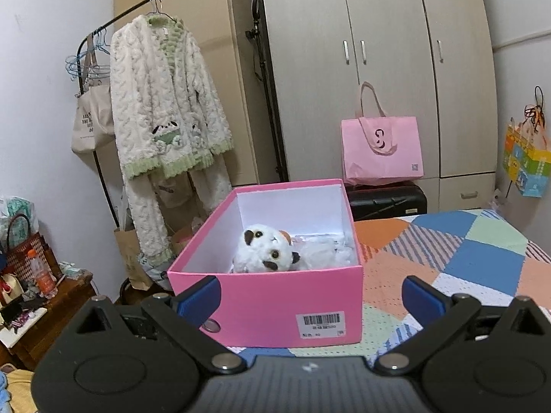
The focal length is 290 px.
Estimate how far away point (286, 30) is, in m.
1.011
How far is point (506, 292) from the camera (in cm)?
31.9
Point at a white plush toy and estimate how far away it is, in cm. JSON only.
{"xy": [264, 247], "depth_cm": 32.7}
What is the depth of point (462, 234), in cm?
48.4
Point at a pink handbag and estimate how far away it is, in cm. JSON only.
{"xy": [380, 149], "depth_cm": 108.1}
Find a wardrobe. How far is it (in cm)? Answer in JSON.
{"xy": [414, 37], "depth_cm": 100.3}
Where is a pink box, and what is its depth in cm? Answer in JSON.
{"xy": [262, 309], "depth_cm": 27.8}
